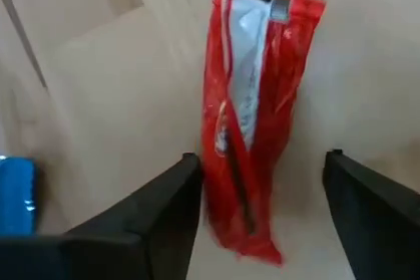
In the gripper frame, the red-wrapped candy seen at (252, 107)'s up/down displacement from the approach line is 2.5 centimeters up.
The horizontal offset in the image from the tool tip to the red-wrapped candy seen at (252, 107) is 0.5 centimeters left.
